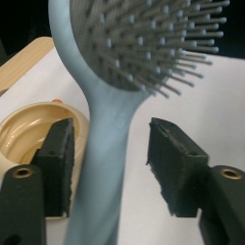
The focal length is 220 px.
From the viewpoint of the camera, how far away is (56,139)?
86 millimetres

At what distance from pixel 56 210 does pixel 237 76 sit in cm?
45.7

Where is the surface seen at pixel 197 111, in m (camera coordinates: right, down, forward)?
(0.120, -0.017, 0.378)

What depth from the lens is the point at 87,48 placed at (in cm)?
11.1

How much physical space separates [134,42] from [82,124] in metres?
0.120

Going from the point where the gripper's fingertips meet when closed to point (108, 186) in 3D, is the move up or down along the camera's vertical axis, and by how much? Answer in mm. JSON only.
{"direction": "down", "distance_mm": 26}

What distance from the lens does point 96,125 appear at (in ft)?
0.386

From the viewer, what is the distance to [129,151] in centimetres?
31.6

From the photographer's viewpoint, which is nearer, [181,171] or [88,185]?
[181,171]

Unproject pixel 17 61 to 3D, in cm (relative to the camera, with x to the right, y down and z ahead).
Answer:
(-24.9, -14.5, 50.0)

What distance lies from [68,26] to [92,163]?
0.231ft

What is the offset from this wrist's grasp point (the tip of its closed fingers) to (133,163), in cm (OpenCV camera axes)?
(1.9, 4.8, 18.9)

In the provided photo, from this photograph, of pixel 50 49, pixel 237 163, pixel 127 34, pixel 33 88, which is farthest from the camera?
pixel 50 49

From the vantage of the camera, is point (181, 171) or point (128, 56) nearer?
point (181, 171)

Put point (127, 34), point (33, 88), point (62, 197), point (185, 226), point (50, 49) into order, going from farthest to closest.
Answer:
point (50, 49), point (33, 88), point (185, 226), point (127, 34), point (62, 197)

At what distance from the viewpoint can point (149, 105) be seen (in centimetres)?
38.3

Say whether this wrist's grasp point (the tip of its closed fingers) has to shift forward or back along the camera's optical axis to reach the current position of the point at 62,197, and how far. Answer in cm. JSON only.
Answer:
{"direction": "back", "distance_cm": 3.7}

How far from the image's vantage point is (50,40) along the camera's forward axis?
1.876 feet

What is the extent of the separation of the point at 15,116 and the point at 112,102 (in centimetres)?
14.9

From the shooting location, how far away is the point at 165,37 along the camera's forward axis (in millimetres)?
111

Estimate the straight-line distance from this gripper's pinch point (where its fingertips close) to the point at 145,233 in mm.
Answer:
175

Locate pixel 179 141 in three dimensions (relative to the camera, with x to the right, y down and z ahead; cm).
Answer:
(2.0, 0.7, 8.5)

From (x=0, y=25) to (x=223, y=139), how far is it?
1583 millimetres

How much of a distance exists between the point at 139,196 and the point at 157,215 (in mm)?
29

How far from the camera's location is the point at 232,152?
328 mm

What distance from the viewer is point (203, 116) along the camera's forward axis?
372 mm

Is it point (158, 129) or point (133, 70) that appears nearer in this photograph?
point (158, 129)
